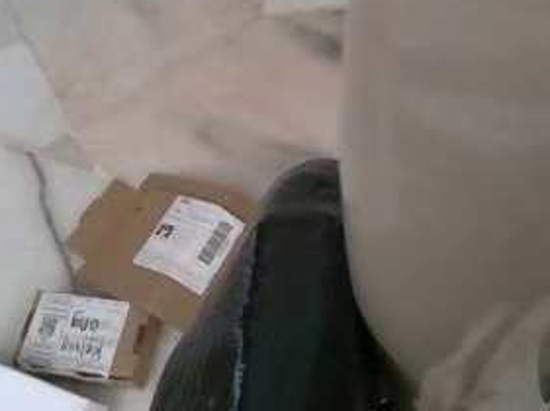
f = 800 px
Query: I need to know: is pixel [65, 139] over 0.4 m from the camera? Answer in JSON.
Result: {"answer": true}
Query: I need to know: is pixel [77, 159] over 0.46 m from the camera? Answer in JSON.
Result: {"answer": true}
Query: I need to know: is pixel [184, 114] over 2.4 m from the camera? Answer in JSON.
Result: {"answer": false}
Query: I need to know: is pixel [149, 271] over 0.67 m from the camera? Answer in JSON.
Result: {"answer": true}
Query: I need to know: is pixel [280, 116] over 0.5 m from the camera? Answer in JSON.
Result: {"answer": true}
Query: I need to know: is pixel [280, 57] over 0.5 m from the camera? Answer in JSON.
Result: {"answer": true}
